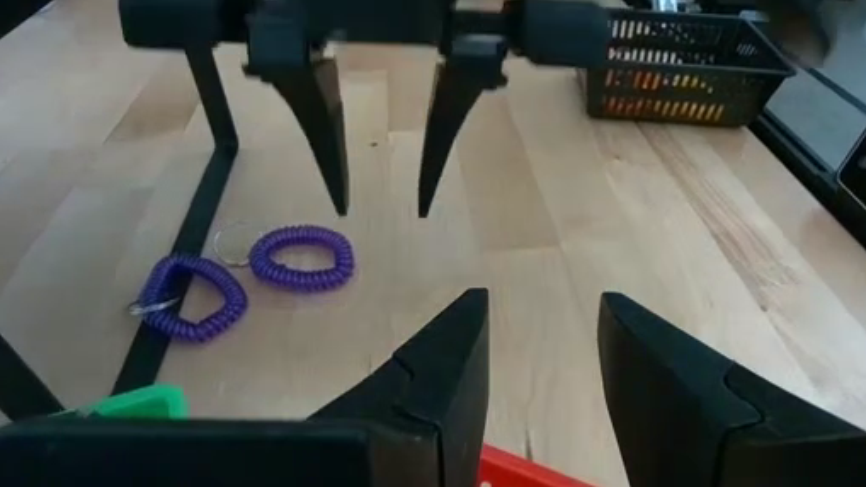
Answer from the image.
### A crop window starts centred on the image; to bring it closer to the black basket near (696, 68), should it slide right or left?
right

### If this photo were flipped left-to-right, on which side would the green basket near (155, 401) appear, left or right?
right

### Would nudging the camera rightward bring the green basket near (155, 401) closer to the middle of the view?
no

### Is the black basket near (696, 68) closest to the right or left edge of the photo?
right

